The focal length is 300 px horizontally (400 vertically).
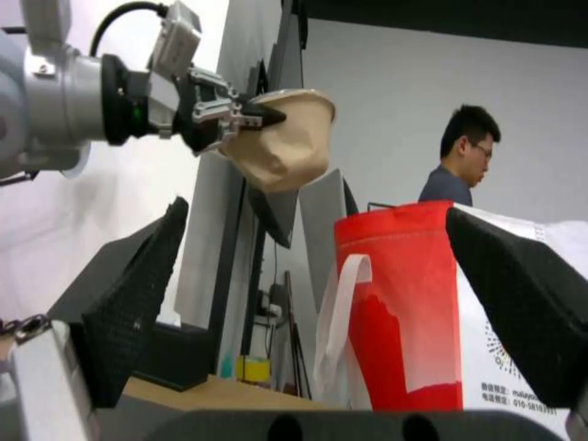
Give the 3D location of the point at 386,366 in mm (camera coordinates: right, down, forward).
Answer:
(97, 116, 313)

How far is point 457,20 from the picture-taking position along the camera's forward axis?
303.5 centimetres

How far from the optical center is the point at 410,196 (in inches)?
112.83

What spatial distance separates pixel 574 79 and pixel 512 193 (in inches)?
41.23

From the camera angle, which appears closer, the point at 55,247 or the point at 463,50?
the point at 55,247

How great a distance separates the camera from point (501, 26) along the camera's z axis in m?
2.94

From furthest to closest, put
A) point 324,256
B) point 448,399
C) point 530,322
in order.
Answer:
point 324,256 > point 448,399 > point 530,322

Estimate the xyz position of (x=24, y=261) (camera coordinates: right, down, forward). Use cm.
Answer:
(-87.8, 10.0, 95.9)

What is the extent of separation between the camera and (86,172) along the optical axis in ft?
3.18

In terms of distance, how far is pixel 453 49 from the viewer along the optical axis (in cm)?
305.1

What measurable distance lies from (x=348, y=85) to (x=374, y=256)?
307.2cm

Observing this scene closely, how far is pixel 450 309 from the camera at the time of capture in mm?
288

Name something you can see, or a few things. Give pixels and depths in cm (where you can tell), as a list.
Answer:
- bag [398,305]: 31.4 cm
- bowl [288,144]

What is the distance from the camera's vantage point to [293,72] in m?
1.09

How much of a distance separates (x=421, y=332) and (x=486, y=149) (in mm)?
1119

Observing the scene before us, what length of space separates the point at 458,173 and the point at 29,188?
1562 mm

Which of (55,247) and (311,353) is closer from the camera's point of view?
(55,247)

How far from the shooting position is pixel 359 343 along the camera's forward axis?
34.2 centimetres
